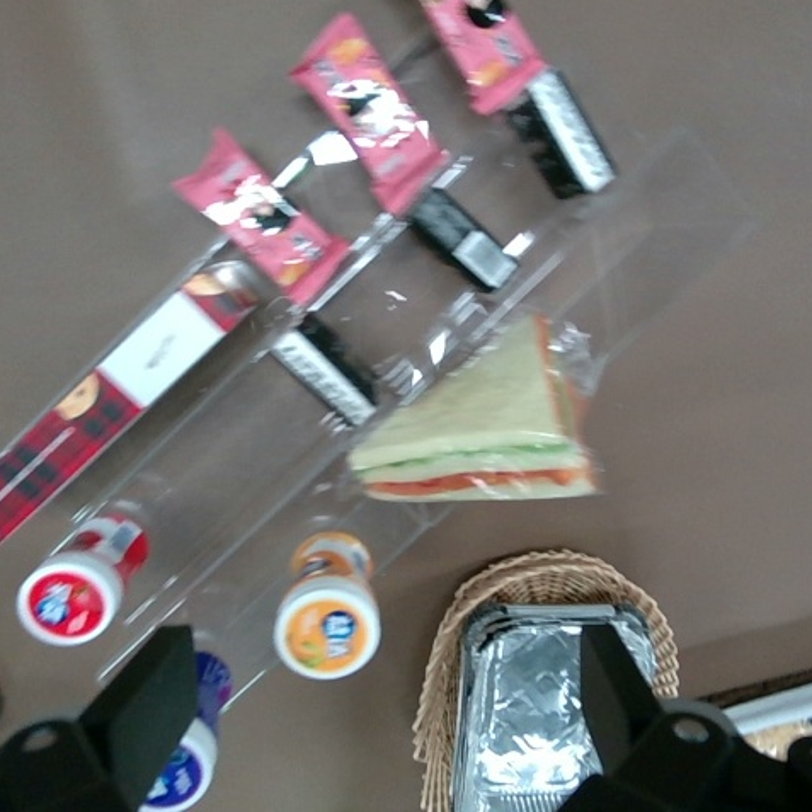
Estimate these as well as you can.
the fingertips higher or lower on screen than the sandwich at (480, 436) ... lower
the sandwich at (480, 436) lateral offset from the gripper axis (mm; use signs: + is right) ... +33
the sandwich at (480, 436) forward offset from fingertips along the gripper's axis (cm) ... 18.8
